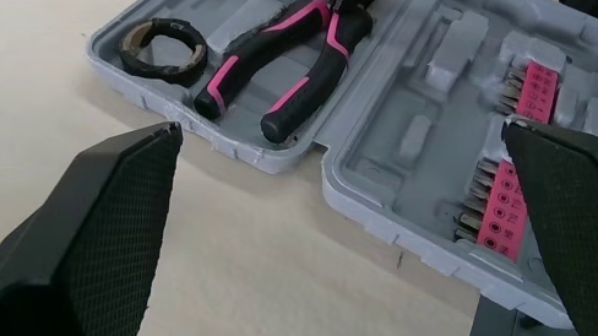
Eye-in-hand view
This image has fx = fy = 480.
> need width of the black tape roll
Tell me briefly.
Around 1.7 inches, I'd say.
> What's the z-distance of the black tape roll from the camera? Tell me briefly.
Maybe 9.2 inches.
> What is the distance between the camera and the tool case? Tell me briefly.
It's about 9.3 inches away.
